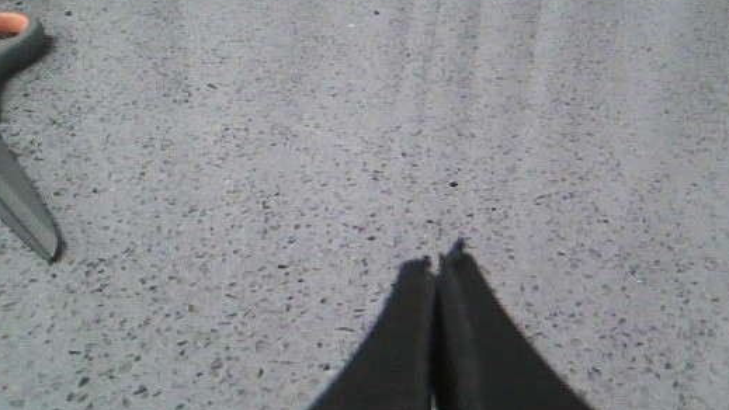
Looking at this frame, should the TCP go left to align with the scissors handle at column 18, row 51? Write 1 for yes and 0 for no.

1

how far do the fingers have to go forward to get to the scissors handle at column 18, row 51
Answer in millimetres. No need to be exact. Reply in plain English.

Looking down the gripper's axis, the fingertips are behind the scissors handle at column 18, row 51 by 209 mm.

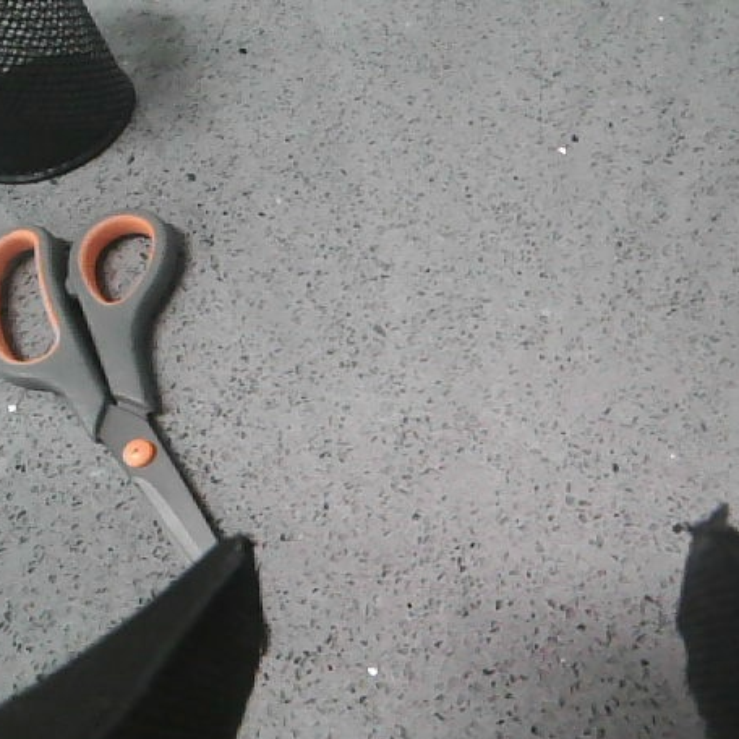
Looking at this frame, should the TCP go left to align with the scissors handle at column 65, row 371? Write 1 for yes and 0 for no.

1

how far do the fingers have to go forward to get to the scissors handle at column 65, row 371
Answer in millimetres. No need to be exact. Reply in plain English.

Looking down the gripper's axis, the fingertips are behind the scissors handle at column 65, row 371 by 172 mm.

